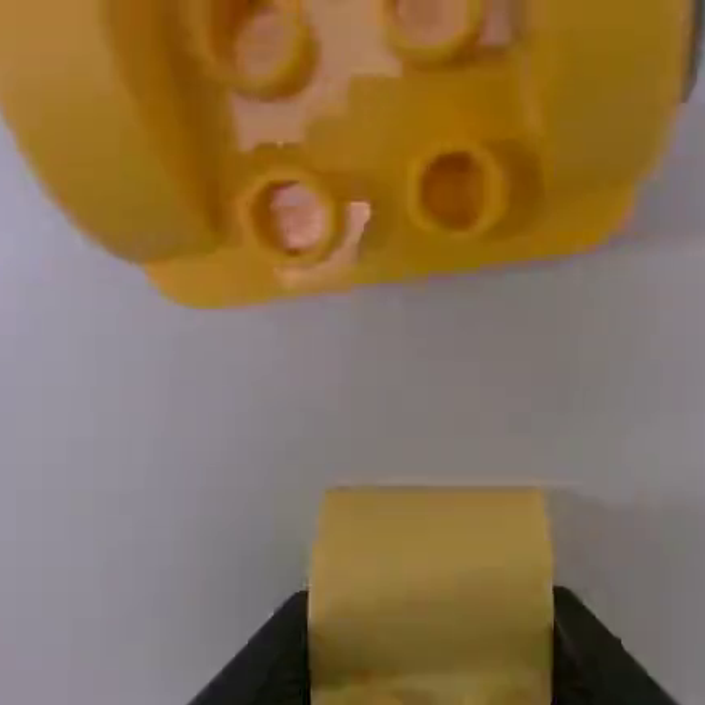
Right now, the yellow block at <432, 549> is 2.0 centimeters from the gripper tips.
